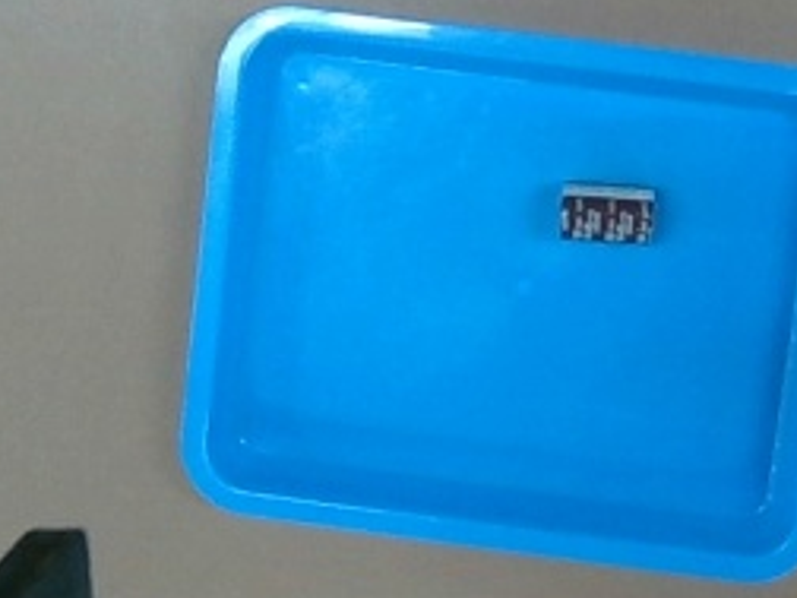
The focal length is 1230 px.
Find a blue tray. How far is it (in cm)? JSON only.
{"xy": [425, 365], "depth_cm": 65.6}
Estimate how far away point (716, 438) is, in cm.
65.4
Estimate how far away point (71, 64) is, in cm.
65.3
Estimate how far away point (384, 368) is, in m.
0.656
